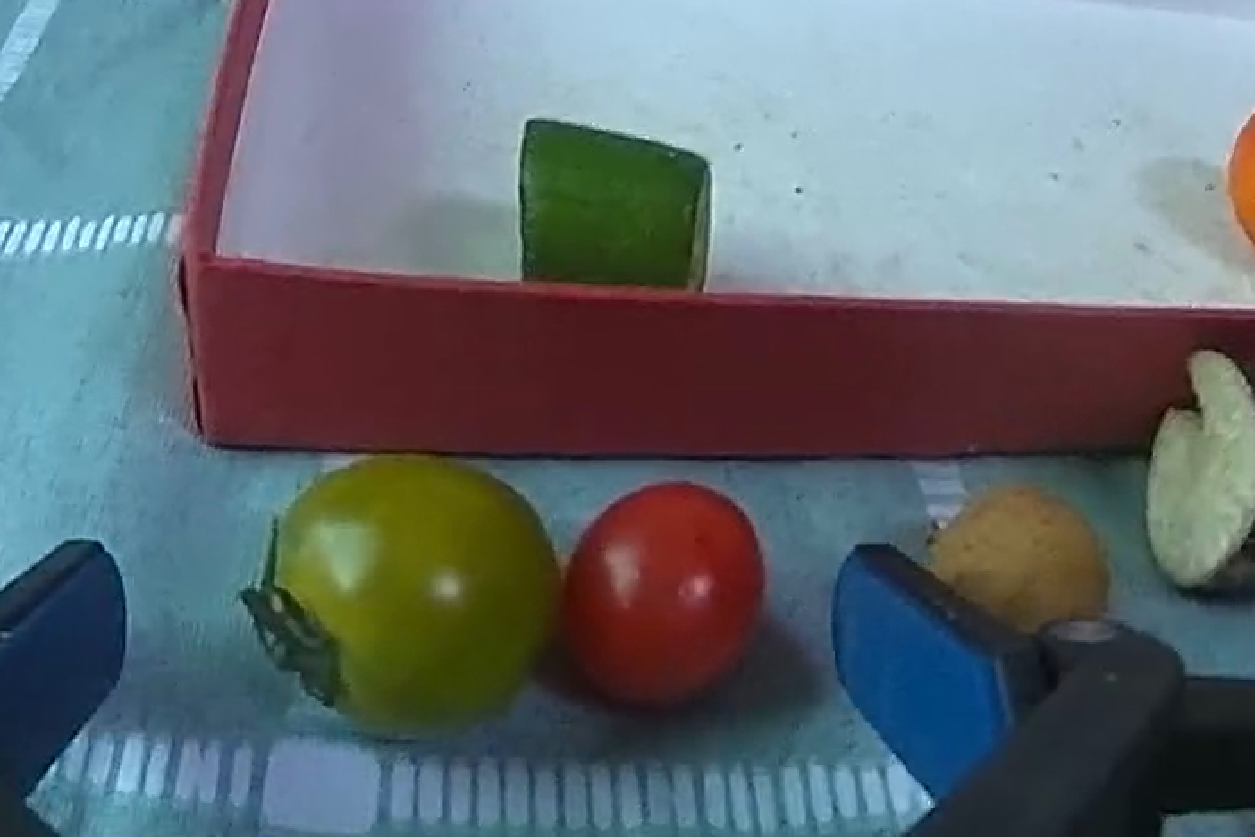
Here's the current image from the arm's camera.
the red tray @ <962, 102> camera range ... 11.8 inches
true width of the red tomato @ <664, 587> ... 1.0 inches
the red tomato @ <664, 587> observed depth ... 6.1 inches
